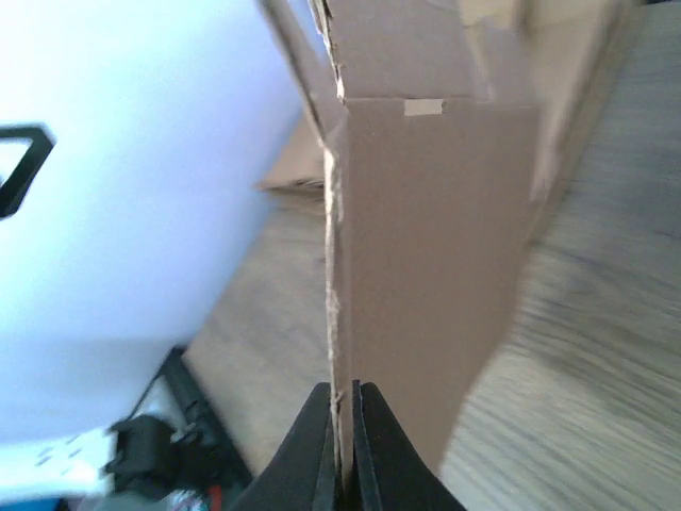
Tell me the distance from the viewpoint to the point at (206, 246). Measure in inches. roughly 32.1 inches
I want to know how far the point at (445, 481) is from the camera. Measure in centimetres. roughly 37.4 centimetres
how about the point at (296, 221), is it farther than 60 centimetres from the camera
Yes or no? yes
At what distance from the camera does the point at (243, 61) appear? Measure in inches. roughly 29.6 inches
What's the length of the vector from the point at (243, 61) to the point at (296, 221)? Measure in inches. roughly 12.3 inches
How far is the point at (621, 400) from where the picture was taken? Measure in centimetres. roughly 31.5 centimetres
